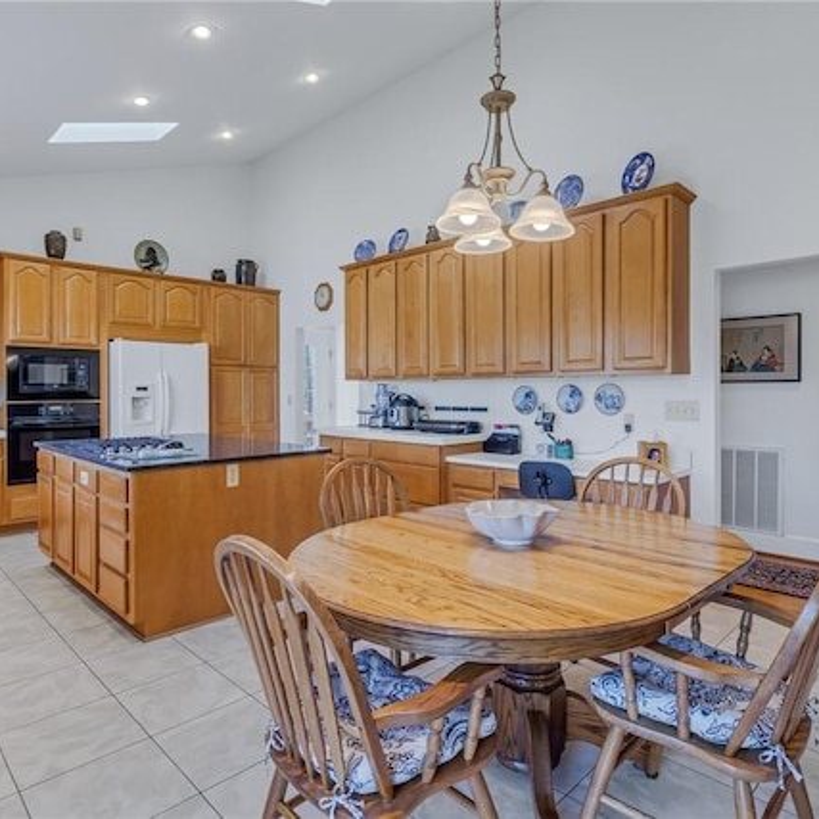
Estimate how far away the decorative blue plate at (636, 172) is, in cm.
367.4
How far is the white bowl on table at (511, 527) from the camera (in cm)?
183.0
